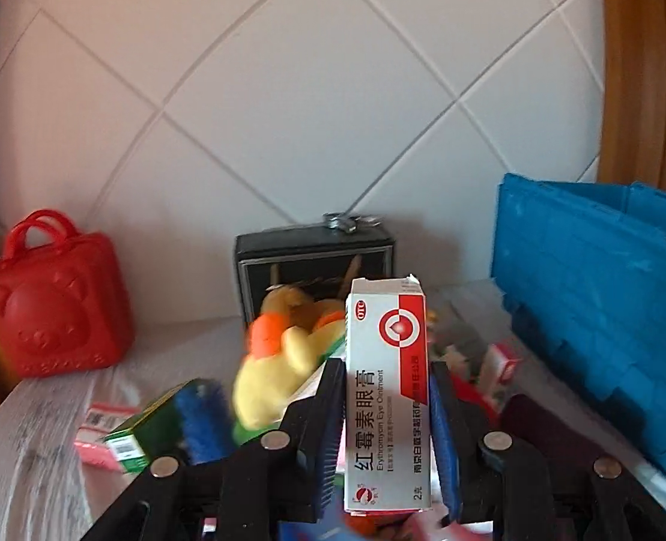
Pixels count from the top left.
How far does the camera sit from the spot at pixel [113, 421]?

0.41 metres.

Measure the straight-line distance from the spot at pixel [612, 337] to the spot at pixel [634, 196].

0.49 metres.

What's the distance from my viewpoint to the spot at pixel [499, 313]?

0.71 metres.

